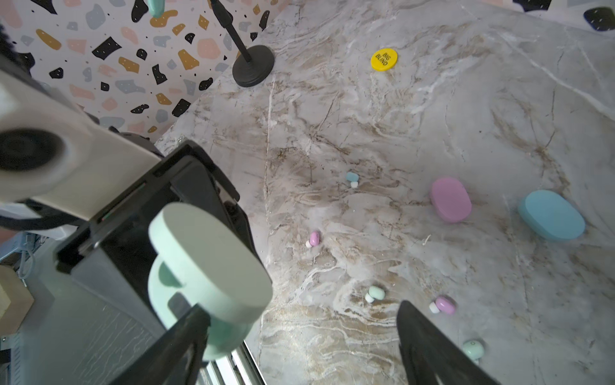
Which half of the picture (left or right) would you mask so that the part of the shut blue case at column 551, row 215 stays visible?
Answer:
Left
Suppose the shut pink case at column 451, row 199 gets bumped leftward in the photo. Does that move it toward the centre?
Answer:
Yes
